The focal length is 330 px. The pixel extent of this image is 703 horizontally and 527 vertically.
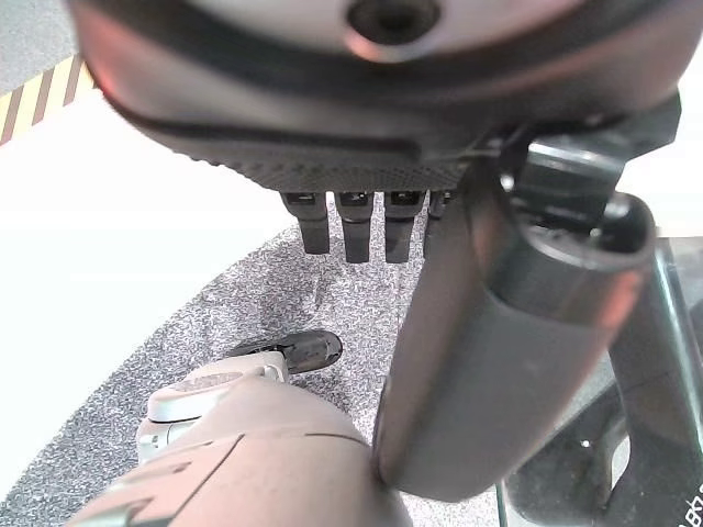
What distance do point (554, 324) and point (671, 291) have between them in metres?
0.416

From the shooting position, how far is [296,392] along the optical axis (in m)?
0.227

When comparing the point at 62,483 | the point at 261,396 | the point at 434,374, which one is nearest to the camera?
the point at 434,374

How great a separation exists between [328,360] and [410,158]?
0.537m

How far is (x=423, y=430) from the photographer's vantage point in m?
0.079

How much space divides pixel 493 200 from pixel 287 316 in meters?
0.558

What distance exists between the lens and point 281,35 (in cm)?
4.5

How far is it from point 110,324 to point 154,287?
0.276 ft

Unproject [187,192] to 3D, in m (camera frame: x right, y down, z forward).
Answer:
(-0.315, -0.144, 0.579)

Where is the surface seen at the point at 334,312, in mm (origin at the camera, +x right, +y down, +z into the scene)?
(-62, 67, 602)

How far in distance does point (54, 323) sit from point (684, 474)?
832mm

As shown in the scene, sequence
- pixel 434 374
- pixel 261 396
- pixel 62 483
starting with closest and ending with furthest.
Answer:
1. pixel 434 374
2. pixel 261 396
3. pixel 62 483

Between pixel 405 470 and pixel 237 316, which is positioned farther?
pixel 237 316

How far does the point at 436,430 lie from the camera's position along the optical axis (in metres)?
0.077

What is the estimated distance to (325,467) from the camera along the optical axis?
12.2cm

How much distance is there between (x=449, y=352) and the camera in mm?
65

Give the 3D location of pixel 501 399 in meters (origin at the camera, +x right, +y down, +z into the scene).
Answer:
(0.027, 0.025, 0.068)

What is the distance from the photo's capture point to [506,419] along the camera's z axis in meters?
0.071

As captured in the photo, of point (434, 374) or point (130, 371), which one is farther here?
point (130, 371)

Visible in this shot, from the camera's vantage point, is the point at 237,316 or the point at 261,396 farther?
the point at 237,316

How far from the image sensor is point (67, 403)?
0.499m

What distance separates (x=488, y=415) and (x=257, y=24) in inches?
3.14

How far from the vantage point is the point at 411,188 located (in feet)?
0.255
